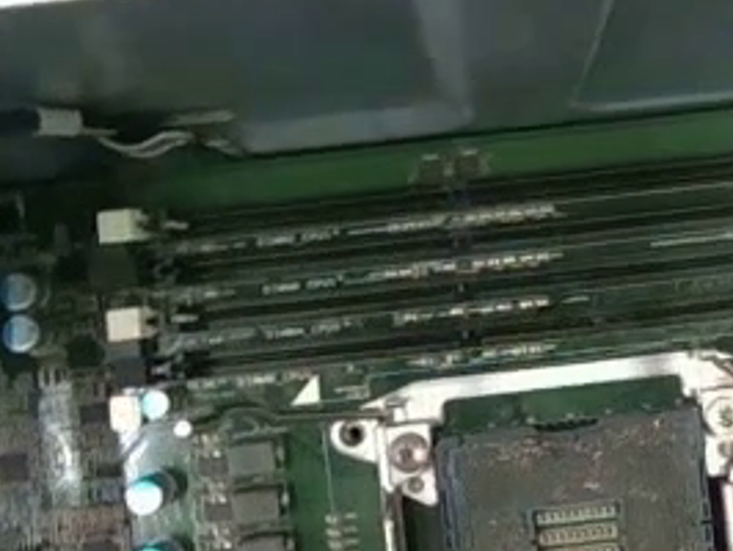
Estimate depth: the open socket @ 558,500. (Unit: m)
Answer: Approximately 0.237 meters.
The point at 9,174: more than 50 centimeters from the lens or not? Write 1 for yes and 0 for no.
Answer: 0
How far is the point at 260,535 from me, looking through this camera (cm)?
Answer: Approximately 24.3 centimeters.
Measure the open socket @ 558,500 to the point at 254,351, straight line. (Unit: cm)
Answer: Approximately 7.5 centimeters.
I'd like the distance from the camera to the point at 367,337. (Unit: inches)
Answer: Approximately 9.7 inches.
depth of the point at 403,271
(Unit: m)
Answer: Approximately 0.244 meters.
